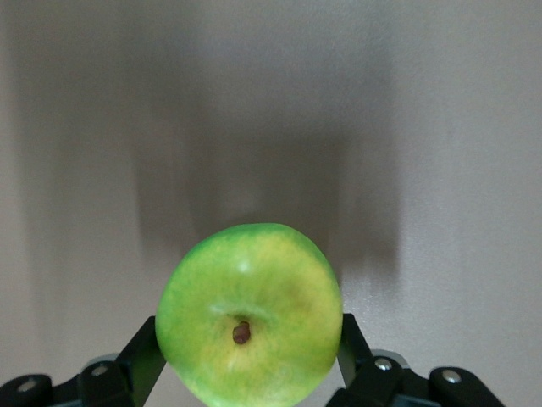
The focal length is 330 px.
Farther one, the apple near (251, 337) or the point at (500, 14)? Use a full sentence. Between the point at (500, 14) and the apple near (251, 337), the one that lies farther from the camera is the point at (500, 14).
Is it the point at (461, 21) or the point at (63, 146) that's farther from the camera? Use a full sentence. Of the point at (461, 21) and the point at (63, 146), the one with the larger depth is the point at (63, 146).
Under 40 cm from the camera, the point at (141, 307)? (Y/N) Y.
